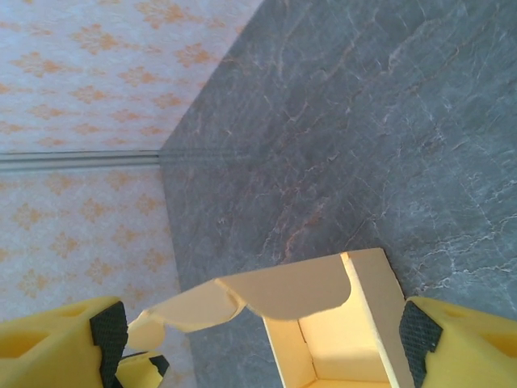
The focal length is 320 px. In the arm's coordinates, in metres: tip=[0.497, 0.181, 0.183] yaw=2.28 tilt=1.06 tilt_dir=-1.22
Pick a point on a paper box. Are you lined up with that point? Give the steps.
Paper box: pixel (350, 341)
Spot straight below the gripper: (510, 231)
Offset right in the image ~ -0.109 m
Offset up in the image ~ -0.128 m
Image right, in the arm's axes = (cos(yaw), sin(yaw)) = (cos(2.28), sin(2.28)) = (-0.651, 0.759)
Image up, in the arm's axes = (-sin(yaw), cos(yaw)) = (-0.759, -0.651)
Move = offset right * image right + offset up * image up = -0.109 * (-0.651, 0.759) + (-0.128) * (-0.759, -0.651) = (0.168, 0.001) m
Goal = tip + move = (0.497, 0.181) + (0.168, 0.001) = (0.665, 0.182) m
Length of the move = sqrt(0.168**2 + 0.001**2) = 0.168 m
Lined up (within 0.02 m)? 0.168 >= 0.02, so no
